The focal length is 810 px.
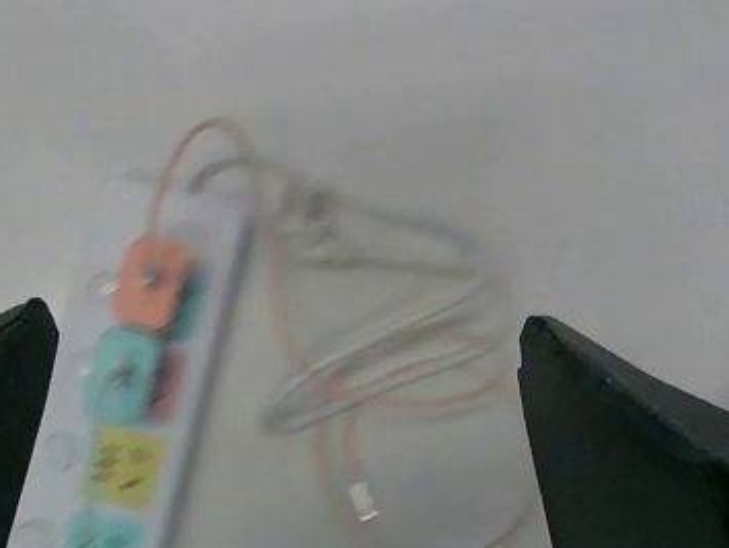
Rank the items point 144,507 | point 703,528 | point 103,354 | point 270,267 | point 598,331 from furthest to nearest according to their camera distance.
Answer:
point 598,331 > point 270,267 > point 144,507 > point 103,354 > point 703,528

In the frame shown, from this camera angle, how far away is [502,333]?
0.474 meters

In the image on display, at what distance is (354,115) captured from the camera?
48.2 cm

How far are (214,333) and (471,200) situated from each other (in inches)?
6.86

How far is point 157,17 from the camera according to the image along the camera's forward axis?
470mm

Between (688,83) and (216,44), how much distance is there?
30.5 cm

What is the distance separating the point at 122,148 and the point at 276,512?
220mm

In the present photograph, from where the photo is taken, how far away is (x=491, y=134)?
496 mm

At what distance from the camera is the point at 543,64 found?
511 millimetres

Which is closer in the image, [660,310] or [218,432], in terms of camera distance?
[218,432]

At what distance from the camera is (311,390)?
0.447 metres

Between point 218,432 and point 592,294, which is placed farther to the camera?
point 592,294

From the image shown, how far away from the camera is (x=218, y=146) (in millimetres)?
463

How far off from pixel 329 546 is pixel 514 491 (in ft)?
0.353

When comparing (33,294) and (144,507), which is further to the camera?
(33,294)

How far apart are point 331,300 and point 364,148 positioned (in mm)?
94

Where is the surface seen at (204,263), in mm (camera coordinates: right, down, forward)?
(-85, -6, 420)

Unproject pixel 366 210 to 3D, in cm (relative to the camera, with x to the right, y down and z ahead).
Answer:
(0.1, -3.8, 47.2)

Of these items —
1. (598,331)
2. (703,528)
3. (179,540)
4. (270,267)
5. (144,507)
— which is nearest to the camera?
(703,528)

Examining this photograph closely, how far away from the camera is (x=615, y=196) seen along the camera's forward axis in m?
0.504

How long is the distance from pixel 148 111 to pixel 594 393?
0.396 meters

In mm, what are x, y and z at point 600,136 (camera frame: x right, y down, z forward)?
(148, -87, 509)

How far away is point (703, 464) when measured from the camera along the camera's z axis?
84 mm
